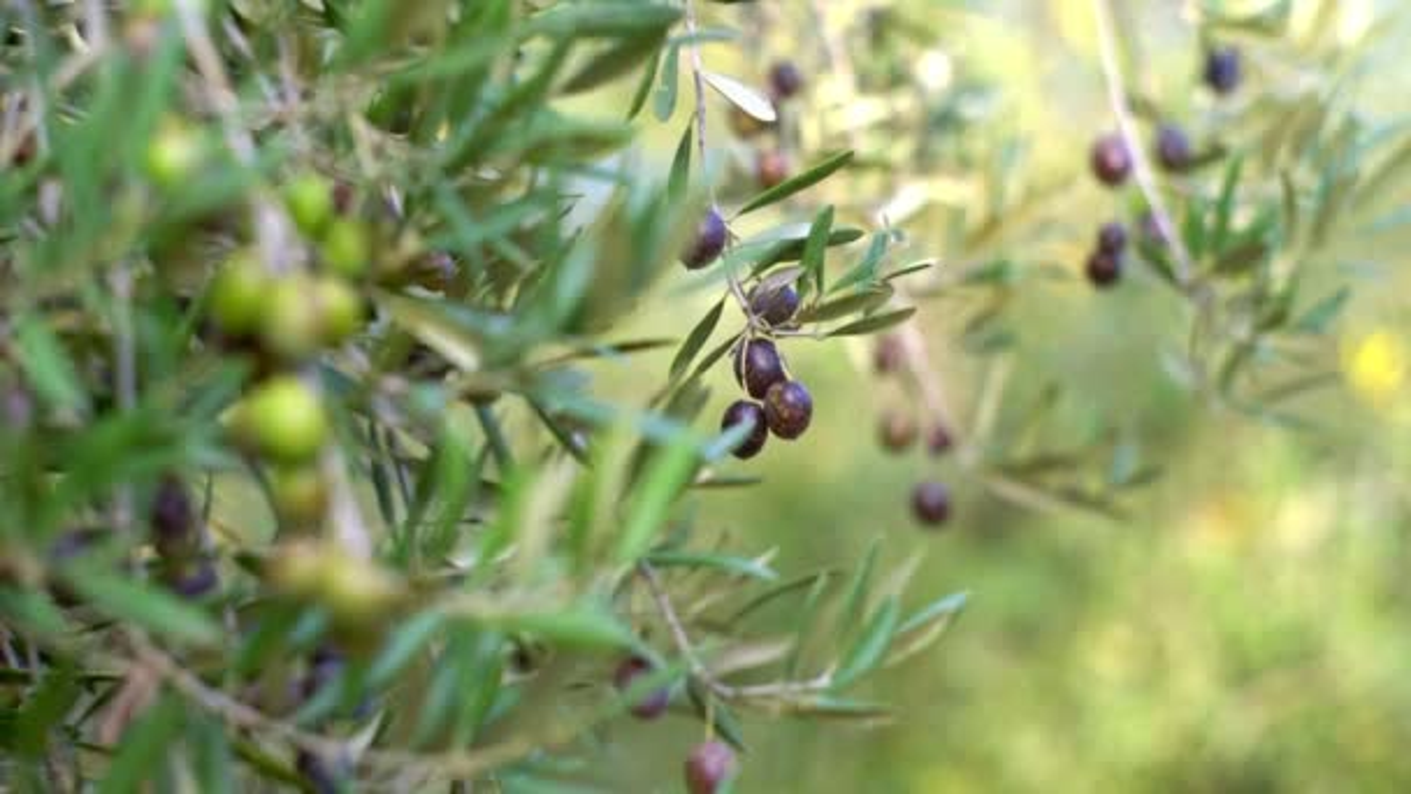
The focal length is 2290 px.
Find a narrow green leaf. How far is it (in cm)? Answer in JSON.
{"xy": [142, 604], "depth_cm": 43.6}
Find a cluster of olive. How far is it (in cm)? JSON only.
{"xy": [293, 342], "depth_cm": 42.8}
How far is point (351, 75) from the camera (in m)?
0.509
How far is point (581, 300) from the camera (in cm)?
48.5
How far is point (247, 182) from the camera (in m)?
0.435
